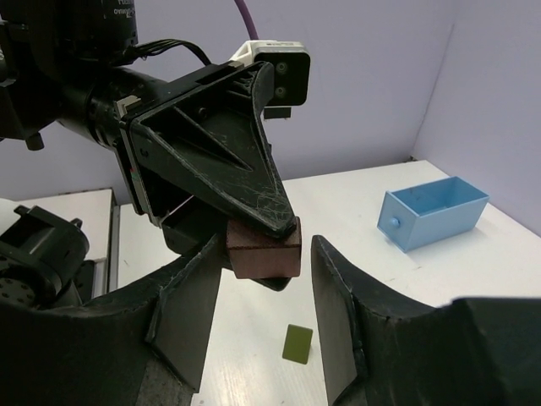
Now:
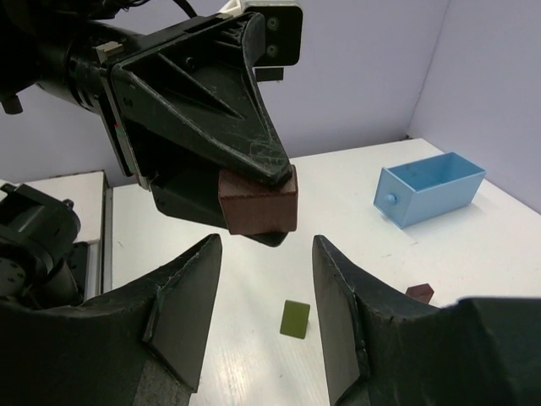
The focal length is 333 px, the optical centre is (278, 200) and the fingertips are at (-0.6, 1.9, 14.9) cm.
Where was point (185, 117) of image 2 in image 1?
[197, 170]
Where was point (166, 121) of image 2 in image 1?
[179, 173]
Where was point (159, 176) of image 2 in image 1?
[170, 215]
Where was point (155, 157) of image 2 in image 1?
[166, 199]
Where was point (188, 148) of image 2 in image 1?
[199, 198]
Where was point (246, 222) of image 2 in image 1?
[252, 268]
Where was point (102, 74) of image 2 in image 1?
[122, 126]
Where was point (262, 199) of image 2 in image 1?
[267, 250]
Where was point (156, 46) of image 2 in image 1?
[172, 98]
